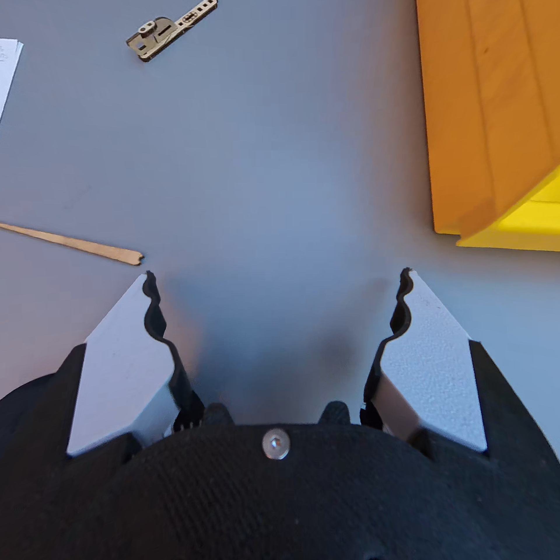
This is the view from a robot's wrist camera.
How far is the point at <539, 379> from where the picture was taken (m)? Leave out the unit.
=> 0.14
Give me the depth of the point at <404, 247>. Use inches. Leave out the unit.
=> 6
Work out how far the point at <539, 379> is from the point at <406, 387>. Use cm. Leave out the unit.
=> 15
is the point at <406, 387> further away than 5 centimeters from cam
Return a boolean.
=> True
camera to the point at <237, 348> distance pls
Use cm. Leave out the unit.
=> 14
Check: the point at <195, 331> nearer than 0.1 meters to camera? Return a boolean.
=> False
